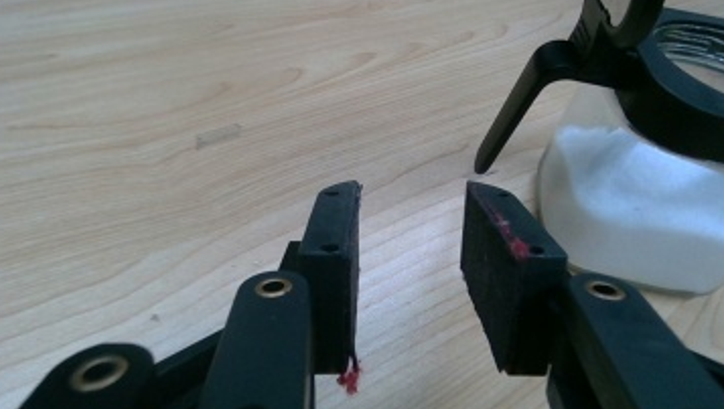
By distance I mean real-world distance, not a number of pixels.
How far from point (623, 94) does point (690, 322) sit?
0.318 ft

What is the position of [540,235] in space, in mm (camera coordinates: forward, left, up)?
(79, -32, -6)

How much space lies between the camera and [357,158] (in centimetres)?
20.8

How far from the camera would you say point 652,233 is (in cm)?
15.2

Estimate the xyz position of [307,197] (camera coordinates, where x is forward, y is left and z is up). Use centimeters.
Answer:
(18.9, 2.3, 0.3)

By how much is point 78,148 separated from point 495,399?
195mm

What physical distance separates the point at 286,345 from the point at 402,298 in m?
0.107

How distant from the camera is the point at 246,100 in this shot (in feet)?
0.748

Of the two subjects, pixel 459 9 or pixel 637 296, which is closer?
pixel 637 296

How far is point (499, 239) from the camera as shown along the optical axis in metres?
0.081

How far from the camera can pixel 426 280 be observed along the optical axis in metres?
0.167

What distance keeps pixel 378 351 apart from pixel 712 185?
122 millimetres

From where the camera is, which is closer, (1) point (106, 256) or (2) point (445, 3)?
(1) point (106, 256)

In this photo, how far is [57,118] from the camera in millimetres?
204

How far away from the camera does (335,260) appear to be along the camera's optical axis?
75mm

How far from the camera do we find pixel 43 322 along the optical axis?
0.142 m

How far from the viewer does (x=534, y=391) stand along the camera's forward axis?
0.143 m

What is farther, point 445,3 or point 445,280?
point 445,3

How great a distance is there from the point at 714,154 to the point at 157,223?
7.36 inches

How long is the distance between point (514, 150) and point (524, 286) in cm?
16.5

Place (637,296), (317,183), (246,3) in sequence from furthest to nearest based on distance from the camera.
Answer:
(246,3)
(317,183)
(637,296)

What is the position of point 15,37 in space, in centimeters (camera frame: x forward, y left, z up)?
(24.3, 19.2, 9.3)

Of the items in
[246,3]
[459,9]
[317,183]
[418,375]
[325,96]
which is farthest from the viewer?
[459,9]
